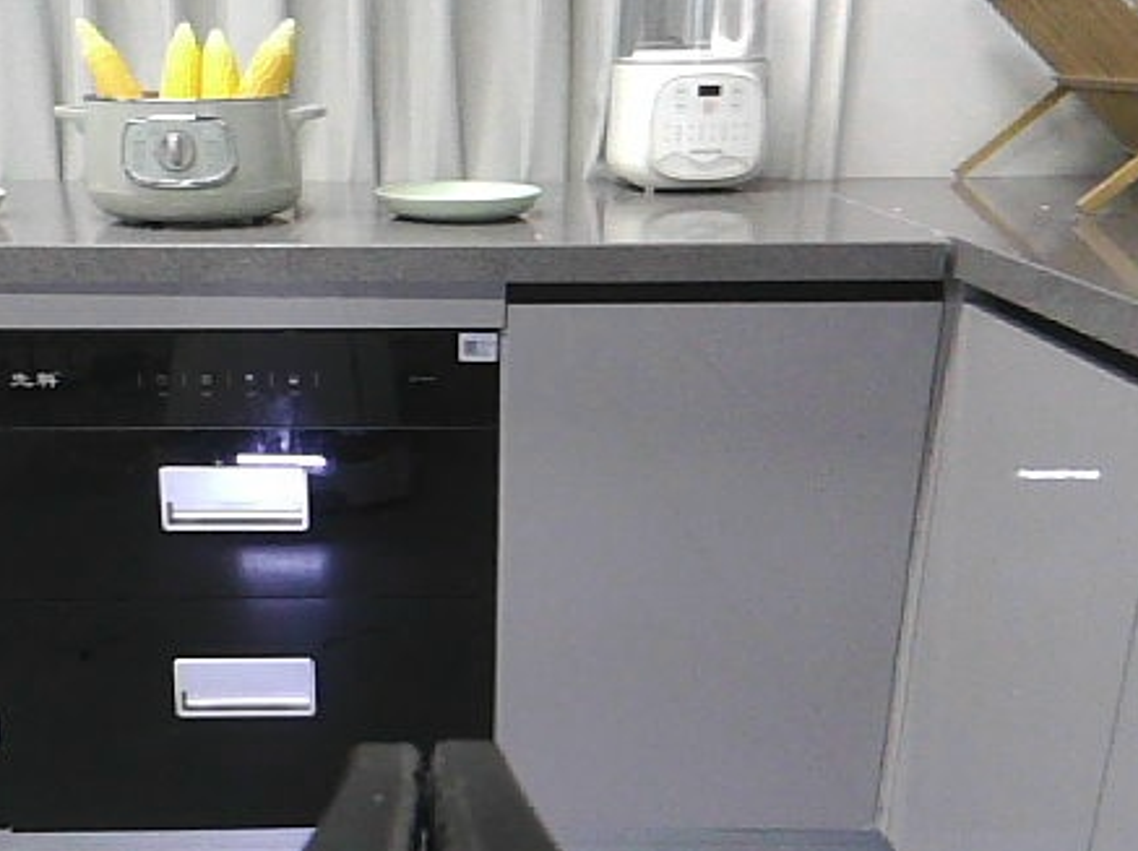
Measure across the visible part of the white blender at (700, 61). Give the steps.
Real span ≈ 19.3 cm
Edge pixels: (615, 61), (764, 61)
Apparent span = 764 - 615 = 149 px
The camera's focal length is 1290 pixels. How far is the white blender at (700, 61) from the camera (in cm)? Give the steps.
Depth = focal length × real span / apparent span = 1290 × 19.3 / 149 = 167.1 cm
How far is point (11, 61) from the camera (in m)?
1.875
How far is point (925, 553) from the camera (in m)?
1.435
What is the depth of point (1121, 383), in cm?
103.1
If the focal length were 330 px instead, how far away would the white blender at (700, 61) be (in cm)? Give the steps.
Depth = focal length × real span / apparent span = 330 × 19.3 / 149 = 42.7 cm
